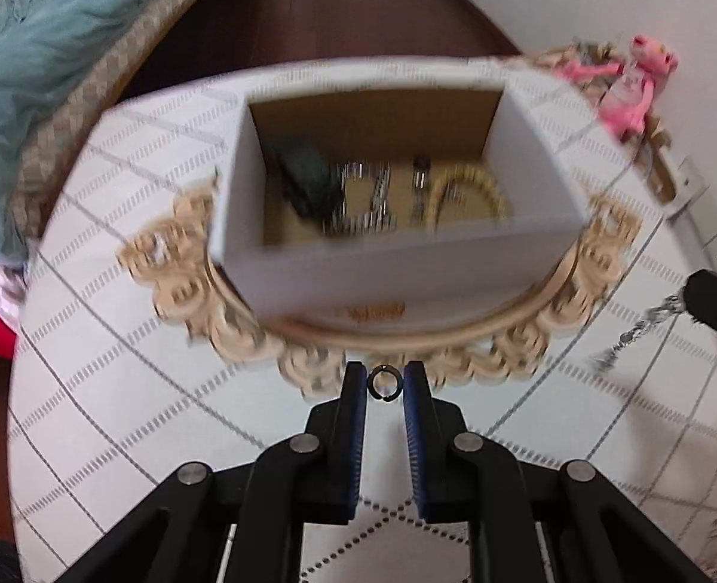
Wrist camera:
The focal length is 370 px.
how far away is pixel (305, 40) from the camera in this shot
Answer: 120.0 cm.
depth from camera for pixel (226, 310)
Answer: 21.5 cm.
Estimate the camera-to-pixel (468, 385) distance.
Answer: 19.3 cm.
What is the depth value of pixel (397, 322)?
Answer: 21.0 cm.
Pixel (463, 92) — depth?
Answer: 21.1 cm.
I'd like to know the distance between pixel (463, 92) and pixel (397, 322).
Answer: 15.7 cm.
